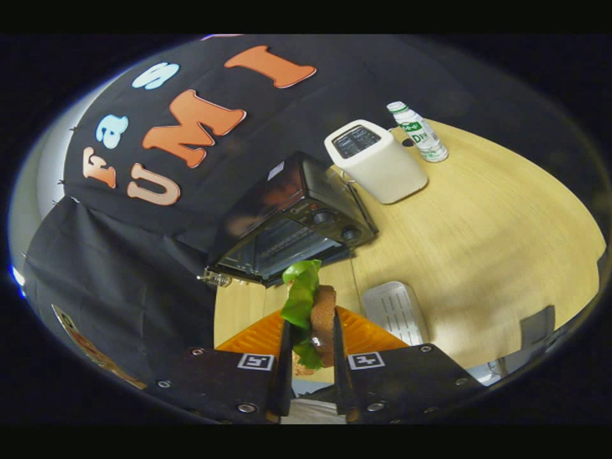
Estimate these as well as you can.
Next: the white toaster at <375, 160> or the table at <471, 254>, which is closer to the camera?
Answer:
The table.
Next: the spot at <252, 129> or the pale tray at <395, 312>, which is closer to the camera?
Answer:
The pale tray at <395, 312>.
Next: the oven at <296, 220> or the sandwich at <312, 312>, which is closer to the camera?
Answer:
The sandwich.
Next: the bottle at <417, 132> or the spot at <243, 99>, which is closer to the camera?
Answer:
The bottle at <417, 132>.
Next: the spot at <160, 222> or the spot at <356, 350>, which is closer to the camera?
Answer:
The spot at <356, 350>.
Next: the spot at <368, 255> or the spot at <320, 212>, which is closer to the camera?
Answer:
The spot at <320, 212>.
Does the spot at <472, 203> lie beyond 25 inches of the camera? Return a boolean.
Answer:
False
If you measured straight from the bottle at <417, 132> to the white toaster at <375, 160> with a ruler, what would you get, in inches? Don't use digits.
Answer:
Five inches.
